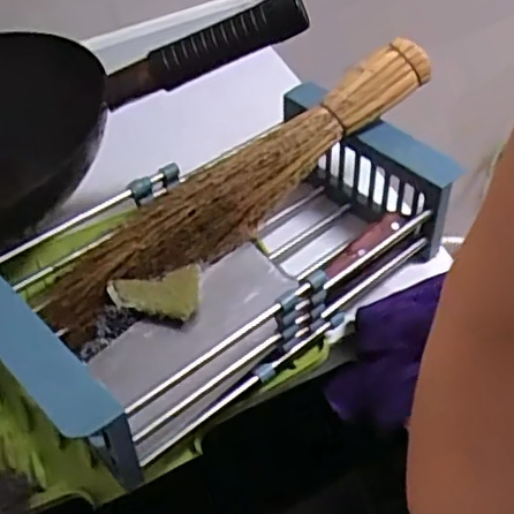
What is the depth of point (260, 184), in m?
0.58
